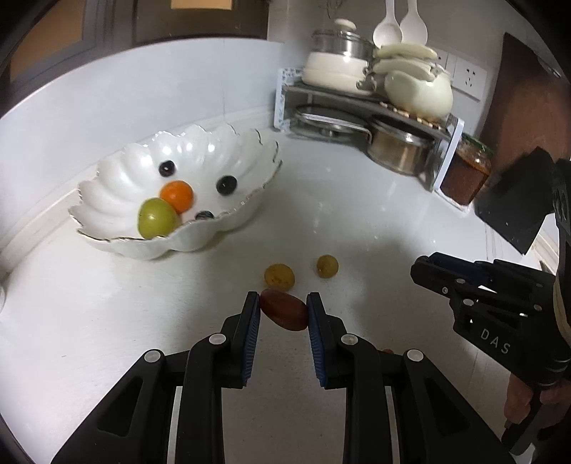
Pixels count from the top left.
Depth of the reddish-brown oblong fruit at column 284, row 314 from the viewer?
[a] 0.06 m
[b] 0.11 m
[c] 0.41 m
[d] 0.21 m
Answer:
[b]
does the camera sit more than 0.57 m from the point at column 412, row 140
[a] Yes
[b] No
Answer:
[b]
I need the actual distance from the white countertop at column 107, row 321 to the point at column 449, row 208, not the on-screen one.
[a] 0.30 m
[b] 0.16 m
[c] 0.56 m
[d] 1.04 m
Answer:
[c]
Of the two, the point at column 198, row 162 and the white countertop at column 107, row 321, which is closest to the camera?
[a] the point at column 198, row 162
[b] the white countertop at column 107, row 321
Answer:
[b]
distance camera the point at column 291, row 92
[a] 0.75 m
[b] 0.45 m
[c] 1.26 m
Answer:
[b]
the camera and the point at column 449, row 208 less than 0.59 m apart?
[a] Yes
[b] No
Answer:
[a]
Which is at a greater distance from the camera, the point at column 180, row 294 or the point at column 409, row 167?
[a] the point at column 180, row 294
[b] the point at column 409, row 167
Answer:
[b]
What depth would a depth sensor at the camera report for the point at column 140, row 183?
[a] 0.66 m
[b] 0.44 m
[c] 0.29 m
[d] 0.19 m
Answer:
[c]
